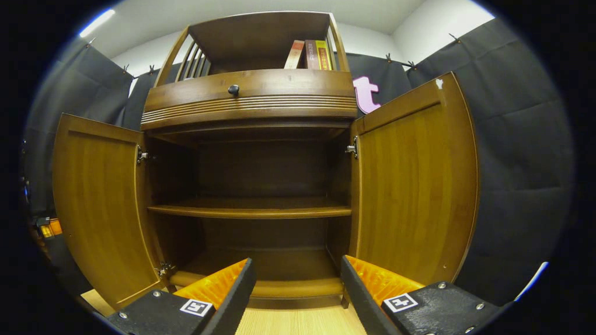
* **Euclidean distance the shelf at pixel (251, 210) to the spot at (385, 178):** 32 cm
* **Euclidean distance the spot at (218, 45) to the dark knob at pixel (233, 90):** 58 cm
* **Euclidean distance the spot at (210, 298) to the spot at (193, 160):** 75 cm
